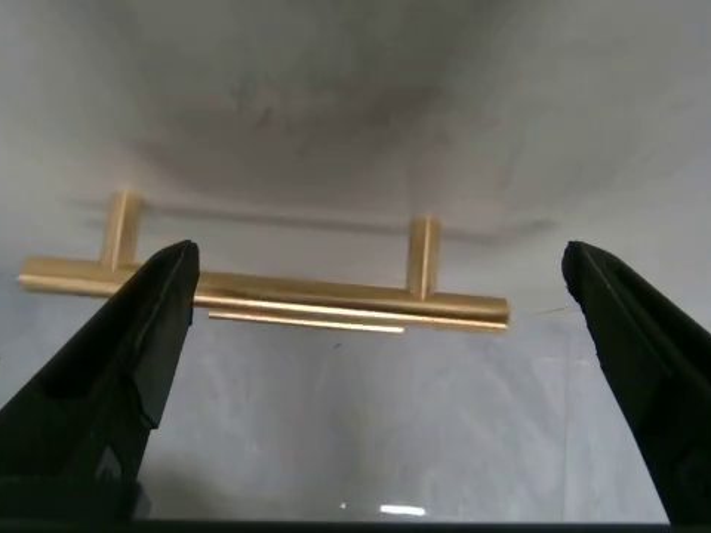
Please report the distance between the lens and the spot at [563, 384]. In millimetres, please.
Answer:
That's 571 mm.
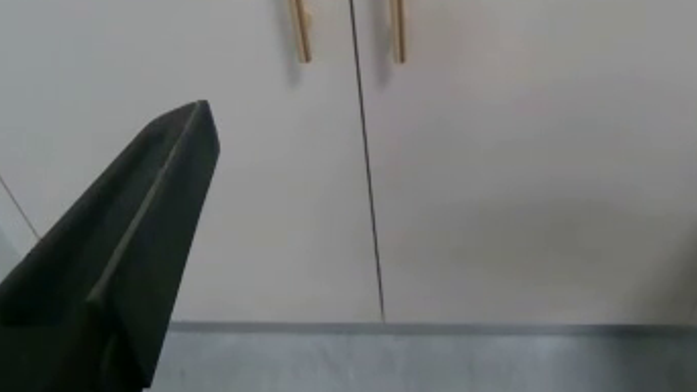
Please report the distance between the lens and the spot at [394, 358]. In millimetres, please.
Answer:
That's 955 mm.
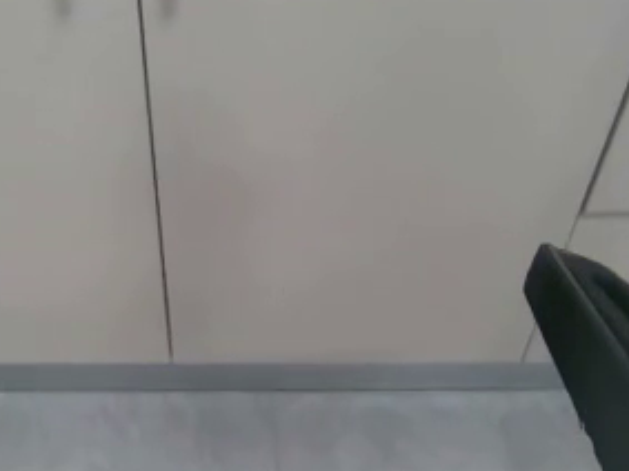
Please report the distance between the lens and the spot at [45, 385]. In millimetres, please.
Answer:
That's 859 mm.
